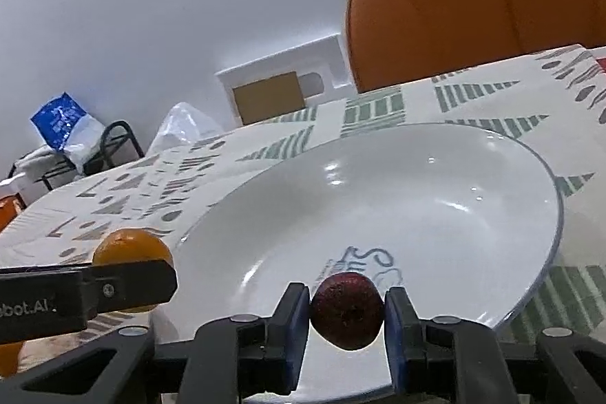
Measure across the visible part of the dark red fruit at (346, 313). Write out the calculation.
True span: about 1.9 cm
Edges: (334, 346), (360, 275)
Apparent span = sqrt((360 - 334)^2 + (346 - 275)^2) = 76 px
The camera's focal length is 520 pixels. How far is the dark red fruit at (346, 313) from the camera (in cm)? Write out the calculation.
Depth = focal length * true span / apparent span = 520 * 1.9 / 76 = 13.0 cm
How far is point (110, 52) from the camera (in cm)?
179.9
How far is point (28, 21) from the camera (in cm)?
175.0
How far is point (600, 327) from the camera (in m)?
0.19
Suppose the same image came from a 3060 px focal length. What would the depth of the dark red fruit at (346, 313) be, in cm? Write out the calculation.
Depth = focal length * true span / apparent span = 3060 * 1.9 / 76 = 76.5 cm
